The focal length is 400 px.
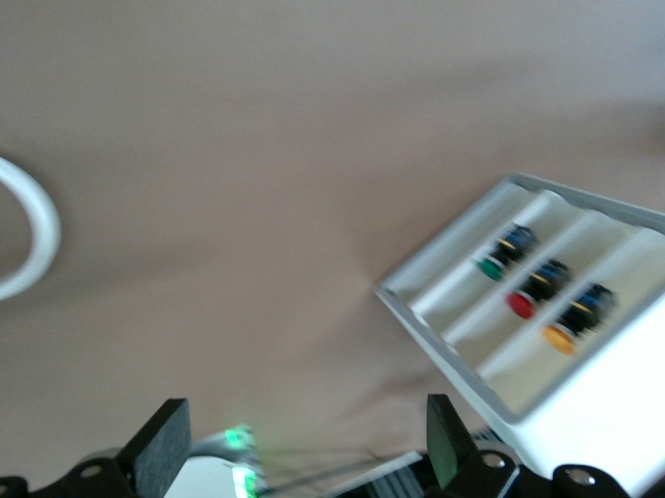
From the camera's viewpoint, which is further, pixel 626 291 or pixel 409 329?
pixel 409 329

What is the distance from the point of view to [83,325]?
478 mm

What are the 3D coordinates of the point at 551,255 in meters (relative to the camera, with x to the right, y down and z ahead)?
(0.261, 0.003, 0.486)

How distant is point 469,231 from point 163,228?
0.42 metres

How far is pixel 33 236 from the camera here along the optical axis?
0.42 m

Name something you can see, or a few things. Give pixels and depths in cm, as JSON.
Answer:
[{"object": "drawer", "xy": [509, 365], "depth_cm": 42.6}, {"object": "red button", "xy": [522, 303], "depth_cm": 47.2}, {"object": "green button", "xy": [488, 268], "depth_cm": 52.7}]

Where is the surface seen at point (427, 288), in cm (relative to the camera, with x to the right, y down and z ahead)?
(13.1, 5.1, 57.7)

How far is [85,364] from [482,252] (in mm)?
528

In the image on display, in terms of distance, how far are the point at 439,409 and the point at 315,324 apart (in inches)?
18.62

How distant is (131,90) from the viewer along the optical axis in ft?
1.30

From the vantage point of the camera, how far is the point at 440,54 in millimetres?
495

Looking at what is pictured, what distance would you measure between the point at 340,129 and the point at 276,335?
301 millimetres

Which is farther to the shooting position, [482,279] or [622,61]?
[622,61]

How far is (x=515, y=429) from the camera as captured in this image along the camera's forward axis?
14.33 inches

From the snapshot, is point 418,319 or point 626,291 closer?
point 626,291

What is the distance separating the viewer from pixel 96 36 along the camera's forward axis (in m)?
0.37

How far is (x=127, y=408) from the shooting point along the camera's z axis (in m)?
0.54

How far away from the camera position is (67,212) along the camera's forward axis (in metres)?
0.42
